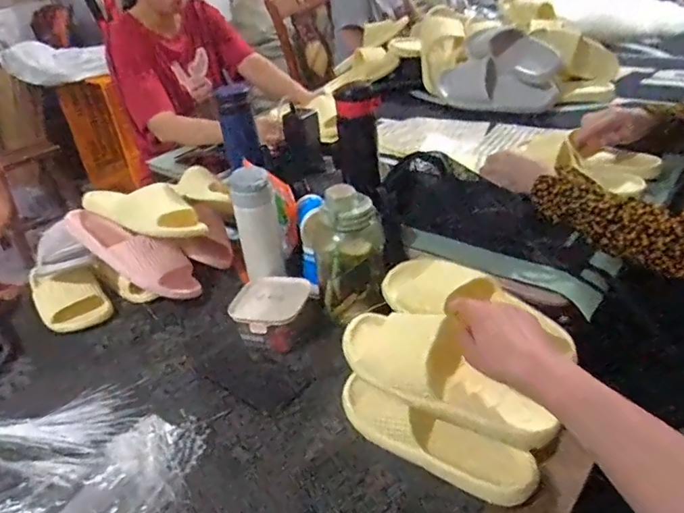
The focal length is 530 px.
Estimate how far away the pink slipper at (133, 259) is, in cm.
89.9
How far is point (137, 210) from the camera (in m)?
0.913
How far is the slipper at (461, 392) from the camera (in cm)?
59.2
